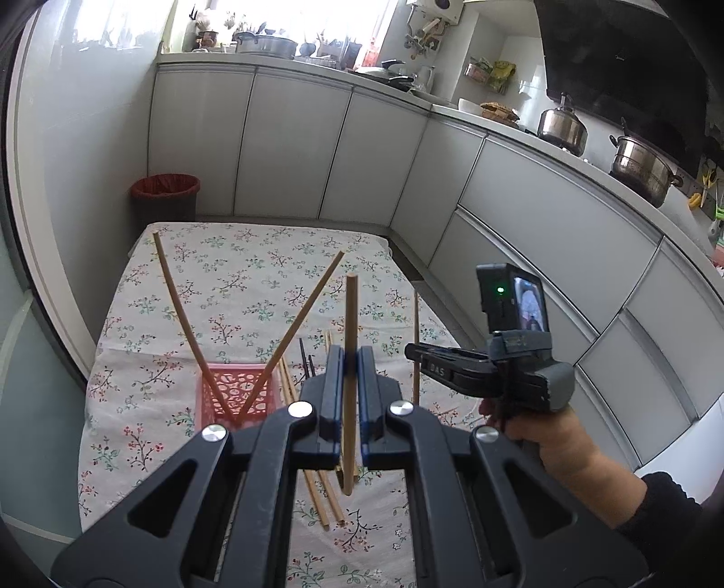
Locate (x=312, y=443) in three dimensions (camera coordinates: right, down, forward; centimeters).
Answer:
(-1.1, 4.6, 7.0)

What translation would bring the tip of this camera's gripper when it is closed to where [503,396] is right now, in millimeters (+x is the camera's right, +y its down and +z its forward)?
(107, 42, 30)

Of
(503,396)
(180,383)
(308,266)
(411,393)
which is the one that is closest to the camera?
(503,396)

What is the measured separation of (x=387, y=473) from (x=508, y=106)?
1.809 m

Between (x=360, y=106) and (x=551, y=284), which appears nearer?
(x=551, y=284)

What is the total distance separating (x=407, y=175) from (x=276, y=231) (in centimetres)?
90.3

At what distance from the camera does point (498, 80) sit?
3.722 ft

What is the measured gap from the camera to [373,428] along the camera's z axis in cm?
7.3

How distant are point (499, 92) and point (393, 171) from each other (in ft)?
3.017

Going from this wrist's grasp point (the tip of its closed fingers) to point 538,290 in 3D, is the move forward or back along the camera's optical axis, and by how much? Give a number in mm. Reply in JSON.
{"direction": "forward", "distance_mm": 78}

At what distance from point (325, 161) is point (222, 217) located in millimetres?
503

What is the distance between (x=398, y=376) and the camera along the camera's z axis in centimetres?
40.6

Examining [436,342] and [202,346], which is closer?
[202,346]

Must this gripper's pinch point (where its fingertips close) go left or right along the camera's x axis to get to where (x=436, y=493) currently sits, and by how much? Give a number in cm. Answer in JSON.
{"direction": "right", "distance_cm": 1.9}

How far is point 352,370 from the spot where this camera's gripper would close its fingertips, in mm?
13

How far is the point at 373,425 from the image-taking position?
73mm

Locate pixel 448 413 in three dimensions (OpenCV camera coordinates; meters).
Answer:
(0.147, 0.191, 0.365)

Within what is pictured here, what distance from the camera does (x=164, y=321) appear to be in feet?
1.150

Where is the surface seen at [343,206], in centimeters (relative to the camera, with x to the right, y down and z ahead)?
(-2.9, -37.3, 128.8)

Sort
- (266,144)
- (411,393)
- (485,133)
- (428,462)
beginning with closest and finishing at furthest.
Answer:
(428,462) < (411,393) < (485,133) < (266,144)

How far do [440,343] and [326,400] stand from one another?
0.445 meters

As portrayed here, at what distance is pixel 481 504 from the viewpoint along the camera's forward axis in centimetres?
4.7

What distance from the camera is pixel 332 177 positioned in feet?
3.841

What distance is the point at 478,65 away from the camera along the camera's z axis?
3.563ft

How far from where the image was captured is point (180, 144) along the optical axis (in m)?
0.828

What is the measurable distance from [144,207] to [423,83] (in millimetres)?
1593

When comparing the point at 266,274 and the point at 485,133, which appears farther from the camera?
the point at 485,133
